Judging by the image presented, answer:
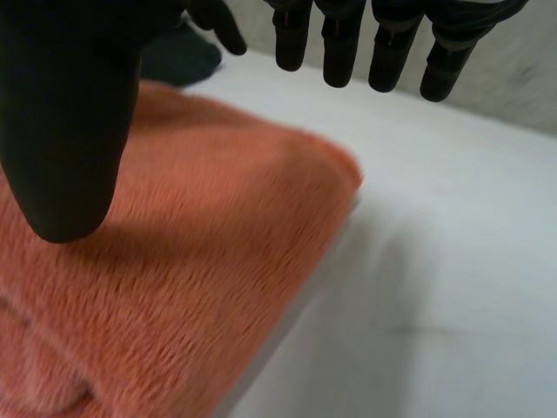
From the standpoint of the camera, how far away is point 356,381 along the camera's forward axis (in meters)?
0.14

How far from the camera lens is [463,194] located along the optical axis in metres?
0.30

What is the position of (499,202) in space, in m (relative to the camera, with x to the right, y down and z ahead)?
(0.198, -0.003, 0.300)

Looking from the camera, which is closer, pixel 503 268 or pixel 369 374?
pixel 369 374

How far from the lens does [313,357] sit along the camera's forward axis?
15.2 centimetres

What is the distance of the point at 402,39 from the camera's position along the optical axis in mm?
129

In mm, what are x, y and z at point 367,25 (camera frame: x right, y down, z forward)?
(165, -322, 608)

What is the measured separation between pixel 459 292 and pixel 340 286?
0.07 meters

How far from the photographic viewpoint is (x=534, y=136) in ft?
1.65

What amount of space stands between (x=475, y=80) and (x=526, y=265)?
16.77 inches

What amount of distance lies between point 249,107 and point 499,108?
0.41 m

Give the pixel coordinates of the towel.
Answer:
[175, 279]

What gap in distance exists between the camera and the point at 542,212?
0.966ft

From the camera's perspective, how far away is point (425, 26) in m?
0.56

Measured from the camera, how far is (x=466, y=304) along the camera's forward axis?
191 mm

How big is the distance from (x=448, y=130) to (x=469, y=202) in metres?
0.21

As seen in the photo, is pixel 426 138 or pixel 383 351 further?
pixel 426 138

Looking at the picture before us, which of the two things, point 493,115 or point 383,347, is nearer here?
point 383,347
